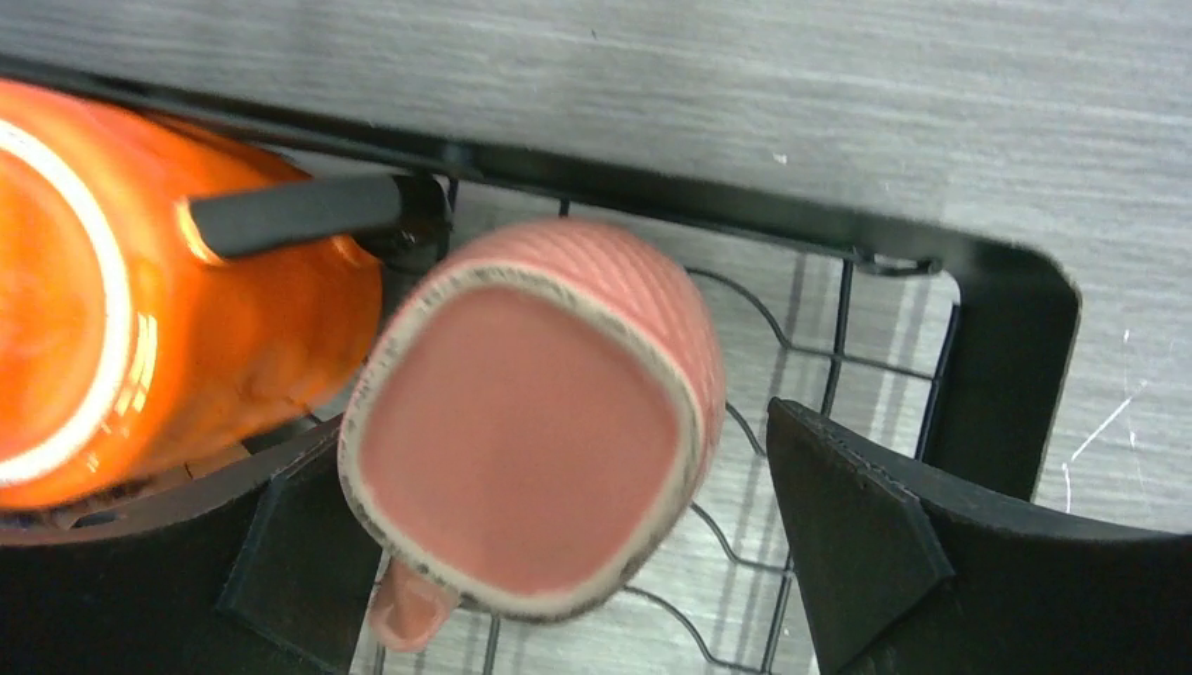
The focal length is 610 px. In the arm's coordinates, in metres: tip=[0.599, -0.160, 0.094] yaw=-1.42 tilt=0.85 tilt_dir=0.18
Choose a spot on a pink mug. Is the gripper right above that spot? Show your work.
Pink mug: at (536, 414)
Where the gripper would land: (585, 414)
Error right in the image ≈ -0.004 m
Error up in the image ≈ 0.010 m
Image right, in the arm's axes = (cos(yaw), sin(yaw)) = (cos(-1.42), sin(-1.42)) = (0.150, -0.989)
Image up, in the arm's axes = (-sin(yaw), cos(yaw)) = (0.989, 0.150)
Move = error right × image right + error up × image up = -0.004 × (0.150, -0.989) + 0.010 × (0.989, 0.150) = (0.009, 0.005) m
New position = tip + move = (0.599, -0.160) + (0.009, 0.005) = (0.608, -0.155) m
Distance to move = √(0.009² + 0.005²) = 0.010 m
Lined up (within 0.02 m)? 0.010 < 0.02, so yes
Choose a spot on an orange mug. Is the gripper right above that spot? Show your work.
Orange mug: at (191, 267)
Where the gripper would land: (585, 414)
Error right in the image ≈ -0.074 m
Error up in the image ≈ 0.033 m
Image right, in the arm's axes = (cos(yaw), sin(yaw)) = (cos(-1.42), sin(-1.42)) = (0.150, -0.989)
Image up, in the arm's axes = (-sin(yaw), cos(yaw)) = (0.989, 0.150)
Move = error right × image right + error up × image up = -0.074 × (0.150, -0.989) + 0.033 × (0.989, 0.150) = (0.022, 0.078) m
New position = tip + move = (0.599, -0.160) + (0.022, 0.078) = (0.621, -0.082) m
Distance to move = √(0.022² + 0.078²) = 0.081 m
Lined up (within 0.02 m)? 0.081 ≥ 0.02, so no
